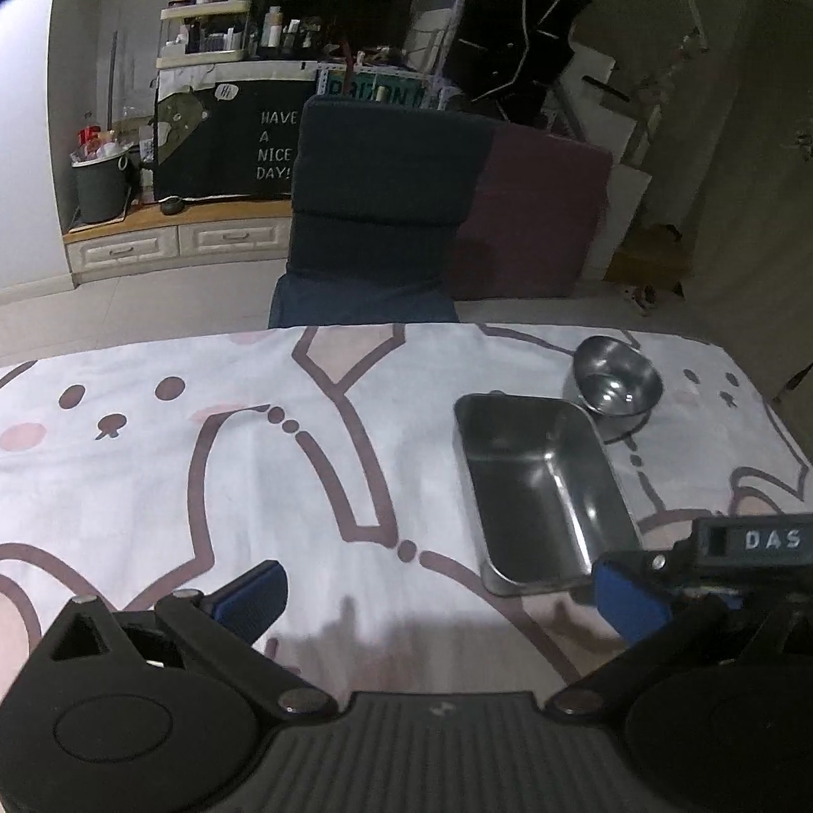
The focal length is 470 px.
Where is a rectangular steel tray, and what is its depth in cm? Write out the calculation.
Pixel: (536, 494)
Edges: (475, 500), (614, 475)
Size in the image = √((614 - 475)² + (500 - 475)²) = 141 px
Physical size ≈ 10.0 cm
Depth = focal length · physical size / size in the image = 470 · 10.0 / 141 = 33.3 cm
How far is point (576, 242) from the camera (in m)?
1.940
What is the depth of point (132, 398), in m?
0.300
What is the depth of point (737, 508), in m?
0.378
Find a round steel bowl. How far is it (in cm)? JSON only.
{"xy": [616, 379], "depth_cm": 42.6}
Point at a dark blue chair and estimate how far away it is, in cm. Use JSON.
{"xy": [374, 207], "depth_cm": 89.4}
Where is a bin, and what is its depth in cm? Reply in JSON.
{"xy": [102, 185], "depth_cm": 121.0}
